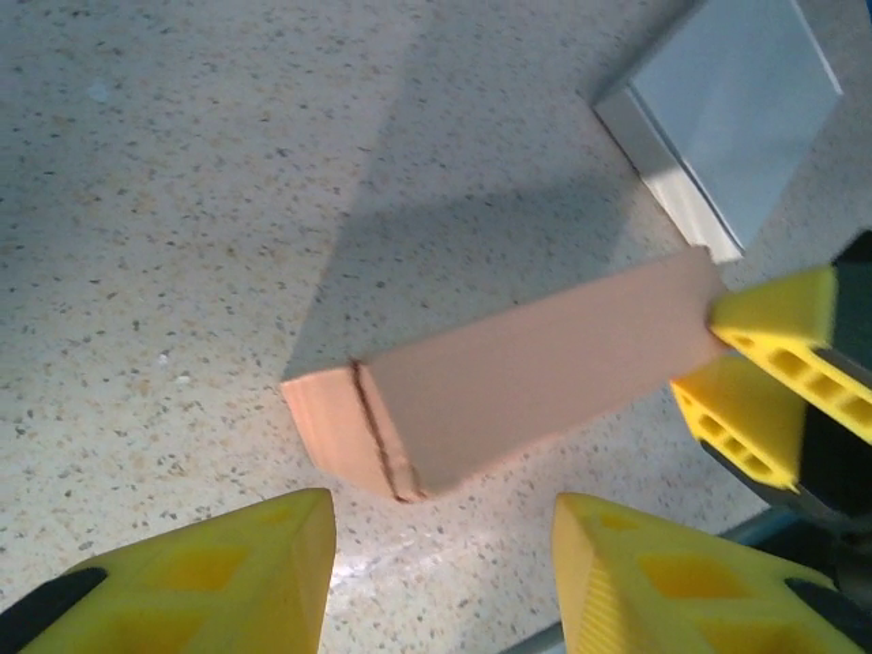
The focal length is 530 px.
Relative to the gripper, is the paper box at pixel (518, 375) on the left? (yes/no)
No
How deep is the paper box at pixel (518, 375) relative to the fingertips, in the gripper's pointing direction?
The paper box at pixel (518, 375): 6.2 centimeters.
